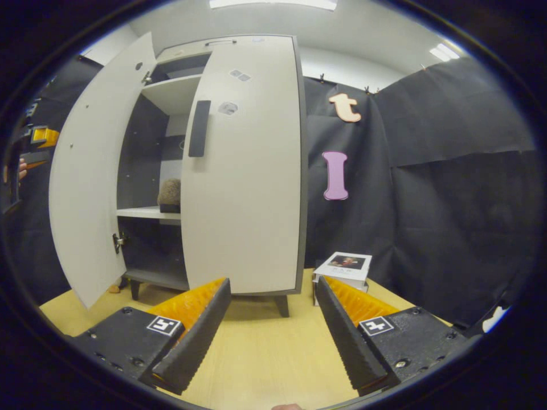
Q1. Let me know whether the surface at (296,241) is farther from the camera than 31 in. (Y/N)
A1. N

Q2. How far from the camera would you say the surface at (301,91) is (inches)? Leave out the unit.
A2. 14.4

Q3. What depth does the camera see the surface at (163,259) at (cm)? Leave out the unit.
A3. 49.8

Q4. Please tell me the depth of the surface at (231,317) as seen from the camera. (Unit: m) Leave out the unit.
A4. 0.390

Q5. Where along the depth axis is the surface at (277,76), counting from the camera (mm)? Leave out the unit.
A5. 352

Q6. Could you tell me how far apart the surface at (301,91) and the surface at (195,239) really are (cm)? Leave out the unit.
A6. 46.3

